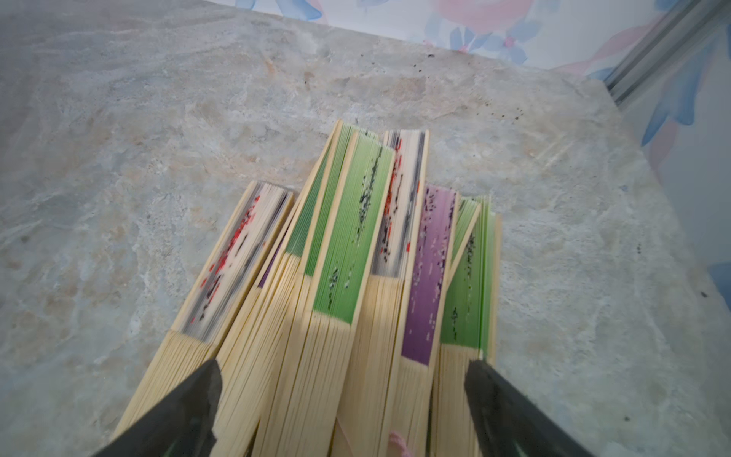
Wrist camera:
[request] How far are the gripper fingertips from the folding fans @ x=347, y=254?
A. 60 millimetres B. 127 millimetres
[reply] A
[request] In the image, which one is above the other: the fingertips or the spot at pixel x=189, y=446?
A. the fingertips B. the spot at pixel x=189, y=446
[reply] A
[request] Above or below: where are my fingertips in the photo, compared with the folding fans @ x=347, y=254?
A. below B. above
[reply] A
